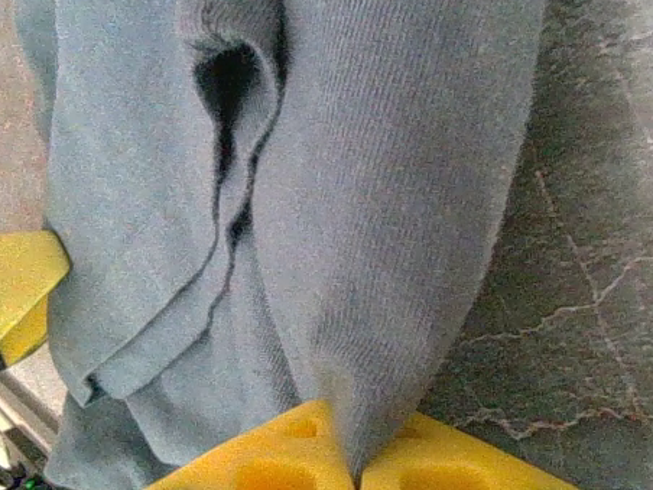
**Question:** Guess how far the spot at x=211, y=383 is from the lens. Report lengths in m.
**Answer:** The spot at x=211, y=383 sits about 0.160 m away.

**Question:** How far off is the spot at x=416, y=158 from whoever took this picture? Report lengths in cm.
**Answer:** Looks like 6.9 cm.

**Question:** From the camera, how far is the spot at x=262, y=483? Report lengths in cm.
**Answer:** Around 7.4 cm.

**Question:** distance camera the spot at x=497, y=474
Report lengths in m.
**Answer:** Looks like 0.069 m.

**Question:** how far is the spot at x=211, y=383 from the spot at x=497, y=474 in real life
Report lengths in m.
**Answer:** Somewhere around 0.106 m.

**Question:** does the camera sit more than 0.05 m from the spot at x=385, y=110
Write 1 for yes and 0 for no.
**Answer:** 1

